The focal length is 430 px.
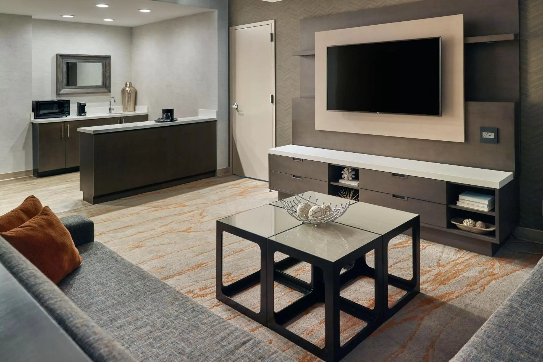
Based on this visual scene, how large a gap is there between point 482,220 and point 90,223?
2820mm

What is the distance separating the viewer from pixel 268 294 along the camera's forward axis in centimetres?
219

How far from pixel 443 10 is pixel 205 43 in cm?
322

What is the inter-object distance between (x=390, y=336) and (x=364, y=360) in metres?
0.26

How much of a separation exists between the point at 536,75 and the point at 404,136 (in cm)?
112

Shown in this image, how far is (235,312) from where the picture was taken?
7.89 feet

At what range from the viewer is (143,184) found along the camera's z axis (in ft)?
16.6

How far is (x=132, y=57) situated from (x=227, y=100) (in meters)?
2.42

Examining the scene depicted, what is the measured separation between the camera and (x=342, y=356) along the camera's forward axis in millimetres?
1992

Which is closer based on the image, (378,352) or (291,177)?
(378,352)

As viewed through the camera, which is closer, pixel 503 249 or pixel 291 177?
pixel 503 249

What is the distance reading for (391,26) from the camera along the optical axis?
3836mm

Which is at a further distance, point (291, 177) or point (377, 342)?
point (291, 177)

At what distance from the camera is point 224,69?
5738 millimetres

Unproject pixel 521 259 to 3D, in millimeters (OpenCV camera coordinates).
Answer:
(1813, 569, 3088)

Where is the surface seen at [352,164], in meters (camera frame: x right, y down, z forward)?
(0.73, -0.15, 3.85)

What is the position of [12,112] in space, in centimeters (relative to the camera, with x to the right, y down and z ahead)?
(-347, -92, 572)

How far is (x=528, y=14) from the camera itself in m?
3.21

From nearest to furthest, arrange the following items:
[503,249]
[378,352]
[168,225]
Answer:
[378,352] < [503,249] < [168,225]

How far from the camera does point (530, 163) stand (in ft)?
11.0

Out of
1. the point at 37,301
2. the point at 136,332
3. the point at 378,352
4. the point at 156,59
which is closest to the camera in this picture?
the point at 37,301

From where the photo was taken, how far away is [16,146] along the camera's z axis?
5809 millimetres

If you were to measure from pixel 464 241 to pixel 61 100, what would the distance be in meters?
5.66
